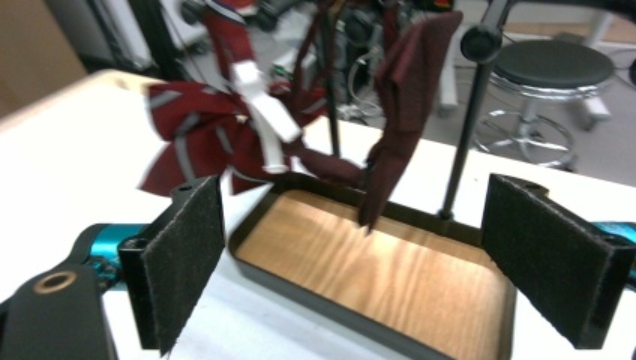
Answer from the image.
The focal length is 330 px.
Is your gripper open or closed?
It's open.
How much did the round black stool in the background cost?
I can't tell the stool's price from a photo.
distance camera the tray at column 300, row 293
around 22.0 cm
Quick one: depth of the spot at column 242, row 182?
around 25.5 cm
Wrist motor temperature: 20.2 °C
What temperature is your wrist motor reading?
20.2 °C
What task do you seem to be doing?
Possibly handling the hanging dark red fabric.
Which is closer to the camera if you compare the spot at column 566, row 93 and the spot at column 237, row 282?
the spot at column 237, row 282
